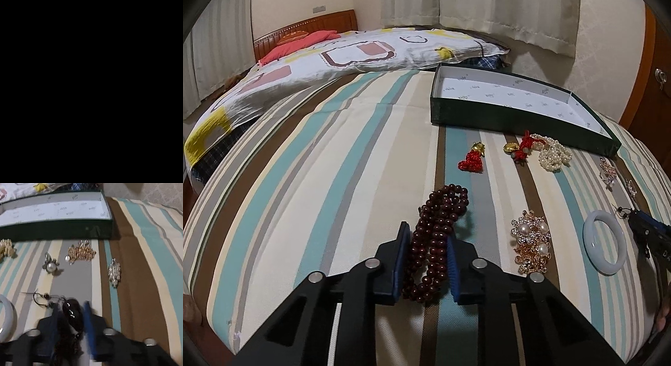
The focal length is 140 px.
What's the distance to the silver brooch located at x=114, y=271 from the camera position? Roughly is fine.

approximately 6 inches

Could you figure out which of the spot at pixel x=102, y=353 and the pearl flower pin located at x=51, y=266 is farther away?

the pearl flower pin located at x=51, y=266

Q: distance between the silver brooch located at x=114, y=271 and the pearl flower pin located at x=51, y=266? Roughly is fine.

approximately 3 inches

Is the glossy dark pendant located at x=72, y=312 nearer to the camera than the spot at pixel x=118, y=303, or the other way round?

the glossy dark pendant located at x=72, y=312

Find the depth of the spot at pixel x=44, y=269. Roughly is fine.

approximately 6 inches

